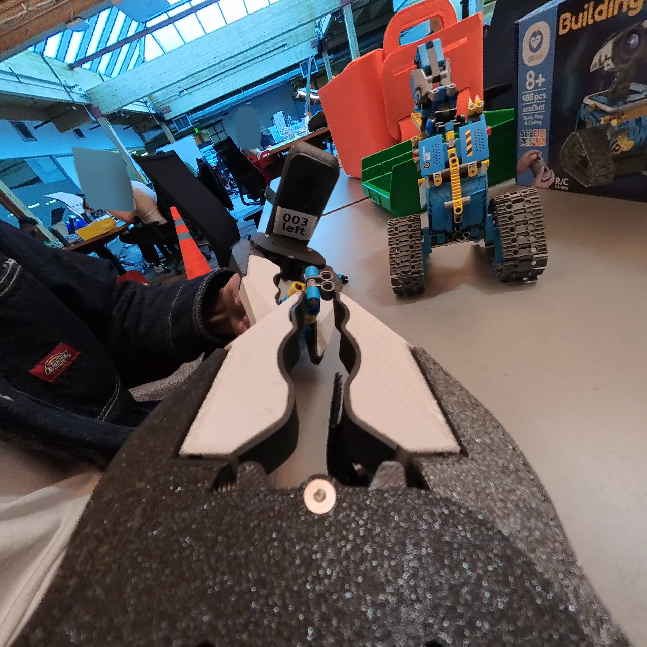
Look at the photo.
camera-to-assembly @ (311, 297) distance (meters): 0.14
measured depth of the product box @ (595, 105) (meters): 0.34
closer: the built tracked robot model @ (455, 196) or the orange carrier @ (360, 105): built tracked robot model
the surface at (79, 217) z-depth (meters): 3.24
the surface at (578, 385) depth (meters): 0.20
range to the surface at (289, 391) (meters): 0.08
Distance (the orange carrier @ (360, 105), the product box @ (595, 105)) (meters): 0.47
